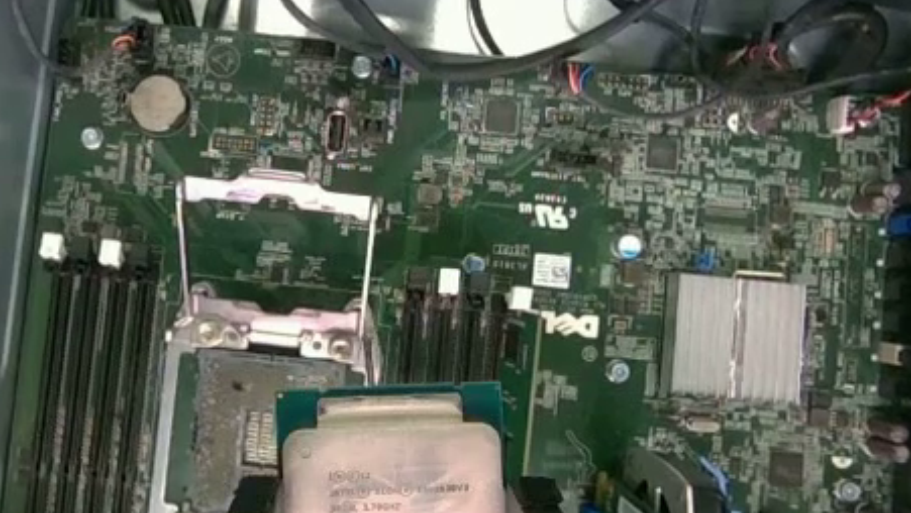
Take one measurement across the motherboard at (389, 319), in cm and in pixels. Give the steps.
Actual size ≈ 30.0 cm
Edges: (27, 301), (876, 345)
Apparent size = √((876 - 27)² + (345 - 301)²) = 850 px
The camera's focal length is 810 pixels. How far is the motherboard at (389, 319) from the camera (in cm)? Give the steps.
Depth = focal length × actual size / apparent size = 810 × 30.0 / 850 = 28.6 cm
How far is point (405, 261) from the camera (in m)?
0.284
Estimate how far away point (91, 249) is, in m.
0.272
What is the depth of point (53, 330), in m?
0.282
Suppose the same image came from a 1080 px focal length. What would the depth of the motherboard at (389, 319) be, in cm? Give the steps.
Depth = focal length × actual size / apparent size = 1080 × 30.0 / 850 = 38.1 cm
